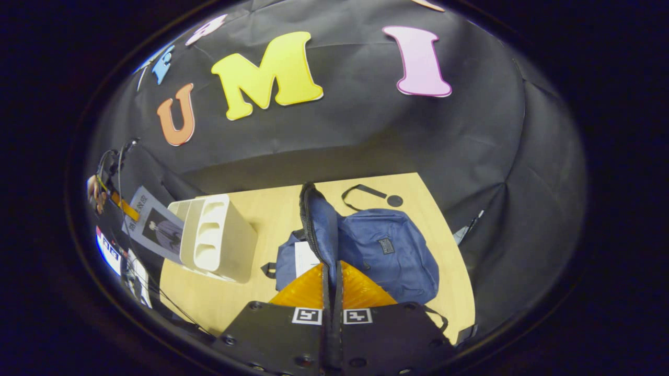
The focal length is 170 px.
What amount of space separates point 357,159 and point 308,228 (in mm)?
539

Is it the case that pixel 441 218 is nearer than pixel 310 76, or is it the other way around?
pixel 310 76

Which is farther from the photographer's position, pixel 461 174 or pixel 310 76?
pixel 461 174

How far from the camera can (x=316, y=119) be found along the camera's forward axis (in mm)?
504

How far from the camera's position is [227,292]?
16.32 inches

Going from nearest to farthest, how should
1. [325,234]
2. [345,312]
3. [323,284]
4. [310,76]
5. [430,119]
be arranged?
[345,312], [323,284], [325,234], [310,76], [430,119]

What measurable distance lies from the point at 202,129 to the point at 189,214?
1.352 ft

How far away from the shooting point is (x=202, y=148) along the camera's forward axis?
0.57 meters

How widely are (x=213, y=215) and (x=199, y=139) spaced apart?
45.0 centimetres

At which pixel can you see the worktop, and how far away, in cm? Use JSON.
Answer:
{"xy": [272, 209], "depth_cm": 66.2}

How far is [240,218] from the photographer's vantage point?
18.54 inches

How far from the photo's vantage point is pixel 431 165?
61.9cm

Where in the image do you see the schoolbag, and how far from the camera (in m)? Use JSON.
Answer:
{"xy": [381, 250], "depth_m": 0.427}

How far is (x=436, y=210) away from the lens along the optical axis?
0.54m

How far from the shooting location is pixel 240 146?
1.912 ft

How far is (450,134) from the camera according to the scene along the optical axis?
48.7 cm

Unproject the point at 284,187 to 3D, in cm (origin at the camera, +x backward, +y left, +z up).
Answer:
(-75.2, 21.1, 8.6)

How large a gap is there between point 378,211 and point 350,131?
0.31 metres

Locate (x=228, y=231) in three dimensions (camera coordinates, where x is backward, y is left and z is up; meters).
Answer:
(-0.389, 0.272, -0.080)
